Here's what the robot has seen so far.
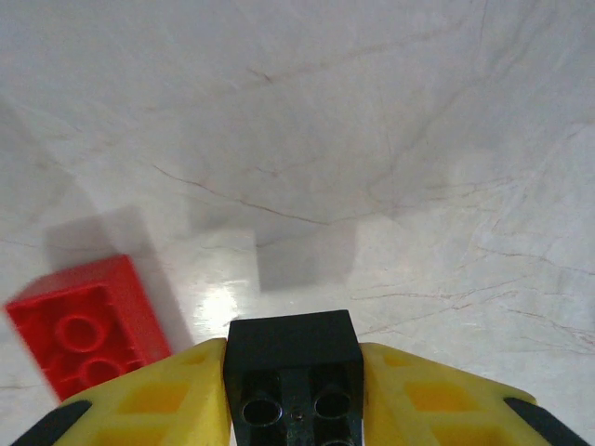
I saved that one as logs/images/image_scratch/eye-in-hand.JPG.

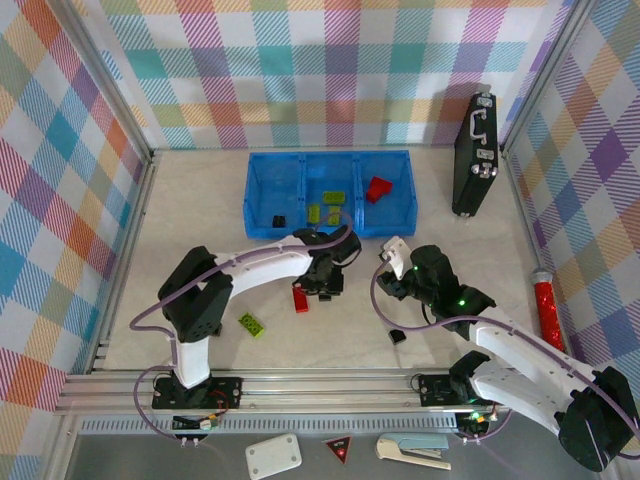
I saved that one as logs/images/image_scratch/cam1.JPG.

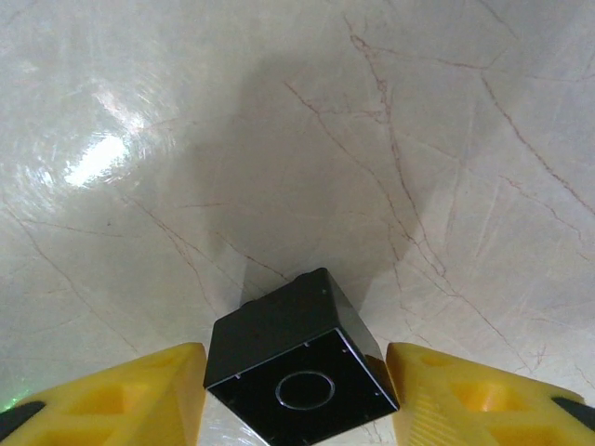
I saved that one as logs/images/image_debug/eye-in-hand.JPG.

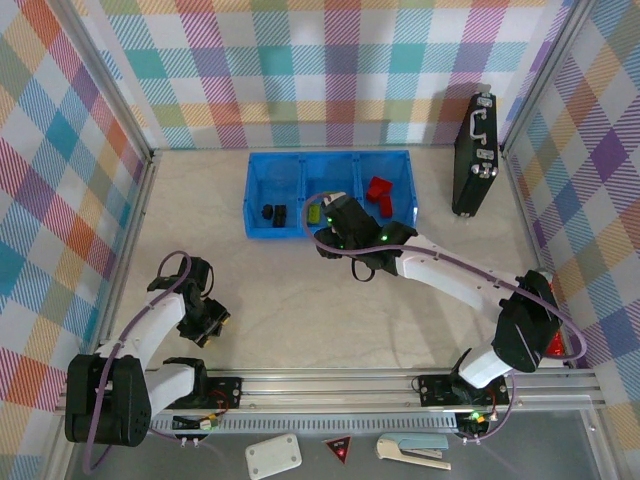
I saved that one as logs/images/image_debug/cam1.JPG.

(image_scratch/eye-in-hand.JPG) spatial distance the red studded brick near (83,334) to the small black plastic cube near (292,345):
7.0 centimetres
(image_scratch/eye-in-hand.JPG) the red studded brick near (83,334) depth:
11.2 centimetres
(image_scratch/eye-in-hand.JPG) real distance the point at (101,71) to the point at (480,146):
12.2 centimetres
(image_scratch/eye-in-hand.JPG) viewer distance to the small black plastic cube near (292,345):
8.6 centimetres
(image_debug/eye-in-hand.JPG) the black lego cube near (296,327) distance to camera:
7.3 centimetres
